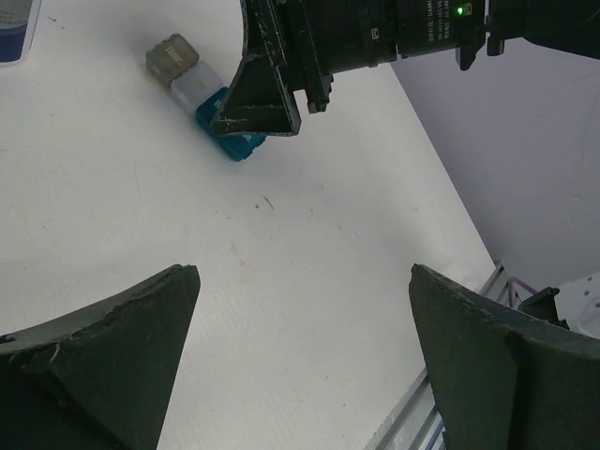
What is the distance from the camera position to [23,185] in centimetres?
21.6

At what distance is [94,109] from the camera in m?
0.265

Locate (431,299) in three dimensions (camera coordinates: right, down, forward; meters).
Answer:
(0.044, 0.024, 0.122)

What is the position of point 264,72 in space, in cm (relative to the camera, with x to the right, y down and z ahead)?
(-2.5, -11.0, 25.8)

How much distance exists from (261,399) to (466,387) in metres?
0.202

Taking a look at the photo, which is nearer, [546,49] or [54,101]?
[54,101]

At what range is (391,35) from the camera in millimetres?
242

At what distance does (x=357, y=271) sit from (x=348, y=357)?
0.096 metres

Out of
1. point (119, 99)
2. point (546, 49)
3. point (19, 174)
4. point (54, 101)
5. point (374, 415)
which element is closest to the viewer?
point (19, 174)

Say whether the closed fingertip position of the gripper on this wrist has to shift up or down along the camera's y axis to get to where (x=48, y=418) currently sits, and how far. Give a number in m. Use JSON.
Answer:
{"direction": "down", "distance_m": 0.017}

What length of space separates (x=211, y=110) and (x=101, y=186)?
0.115 meters

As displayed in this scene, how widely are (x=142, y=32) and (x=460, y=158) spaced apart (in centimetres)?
61.3

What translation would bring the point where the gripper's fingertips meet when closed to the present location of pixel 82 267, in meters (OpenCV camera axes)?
(-0.132, 0.005, 0.071)

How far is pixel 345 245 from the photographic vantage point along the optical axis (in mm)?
404

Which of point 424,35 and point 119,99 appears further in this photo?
point 119,99

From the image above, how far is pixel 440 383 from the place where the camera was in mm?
115

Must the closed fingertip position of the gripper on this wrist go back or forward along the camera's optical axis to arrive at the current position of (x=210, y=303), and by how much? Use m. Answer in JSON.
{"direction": "forward", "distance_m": 0.119}

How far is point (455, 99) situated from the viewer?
2.329ft

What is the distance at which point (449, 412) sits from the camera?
0.107m

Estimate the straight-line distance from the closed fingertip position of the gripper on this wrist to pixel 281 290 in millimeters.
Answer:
173

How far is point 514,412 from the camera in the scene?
7.4 cm

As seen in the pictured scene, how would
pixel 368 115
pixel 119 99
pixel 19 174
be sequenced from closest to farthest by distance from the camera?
pixel 19 174 → pixel 119 99 → pixel 368 115

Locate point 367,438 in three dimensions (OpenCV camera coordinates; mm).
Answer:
(59, 184, 320)

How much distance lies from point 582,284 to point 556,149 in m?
0.354

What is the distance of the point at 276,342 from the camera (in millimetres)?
294

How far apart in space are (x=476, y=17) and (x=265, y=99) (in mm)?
147

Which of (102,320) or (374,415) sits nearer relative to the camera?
(102,320)
